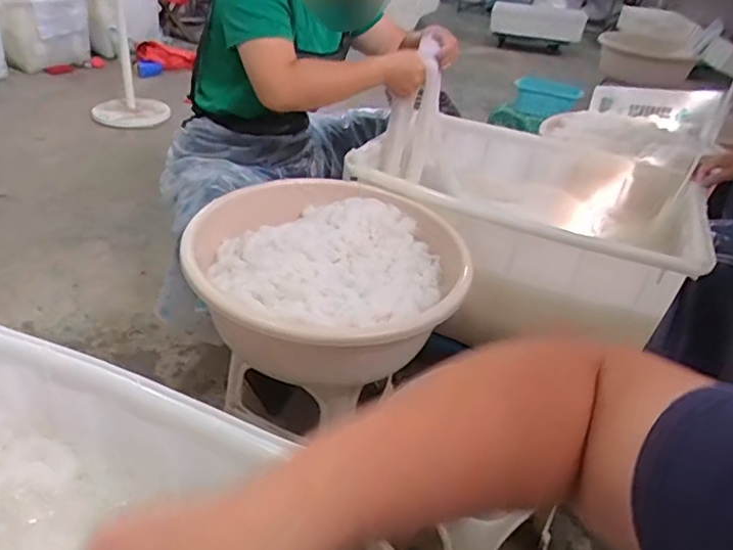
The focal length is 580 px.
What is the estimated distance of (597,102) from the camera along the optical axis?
171.0 cm

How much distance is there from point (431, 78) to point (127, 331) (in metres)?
0.863

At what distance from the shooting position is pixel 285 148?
1313 mm

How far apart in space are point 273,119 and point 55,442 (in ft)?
2.663

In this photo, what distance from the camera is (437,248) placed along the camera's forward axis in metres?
1.052

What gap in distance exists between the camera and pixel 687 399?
29.5cm

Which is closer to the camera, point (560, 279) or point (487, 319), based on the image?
point (560, 279)

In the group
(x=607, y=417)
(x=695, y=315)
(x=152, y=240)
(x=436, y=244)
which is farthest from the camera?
(x=152, y=240)

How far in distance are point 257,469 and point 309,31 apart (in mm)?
951

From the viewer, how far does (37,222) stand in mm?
1697

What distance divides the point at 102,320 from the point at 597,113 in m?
1.438

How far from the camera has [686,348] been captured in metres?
1.221

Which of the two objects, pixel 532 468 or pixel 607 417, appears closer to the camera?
pixel 532 468

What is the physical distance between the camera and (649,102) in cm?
172.8

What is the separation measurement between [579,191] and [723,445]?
1234 millimetres

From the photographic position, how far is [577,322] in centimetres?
115.5

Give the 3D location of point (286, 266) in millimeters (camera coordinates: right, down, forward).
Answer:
(-129, -14, 925)

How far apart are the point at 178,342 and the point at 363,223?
559 mm

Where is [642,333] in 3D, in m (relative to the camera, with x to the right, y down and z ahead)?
(0.520, 0.111, 1.139)

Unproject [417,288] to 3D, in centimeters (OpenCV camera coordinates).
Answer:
(8.2, 2.2, 95.1)

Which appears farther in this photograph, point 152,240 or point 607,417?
point 152,240

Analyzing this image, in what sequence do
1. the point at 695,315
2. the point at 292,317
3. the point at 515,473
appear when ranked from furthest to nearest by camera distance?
the point at 695,315, the point at 292,317, the point at 515,473

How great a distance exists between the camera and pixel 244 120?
1225mm
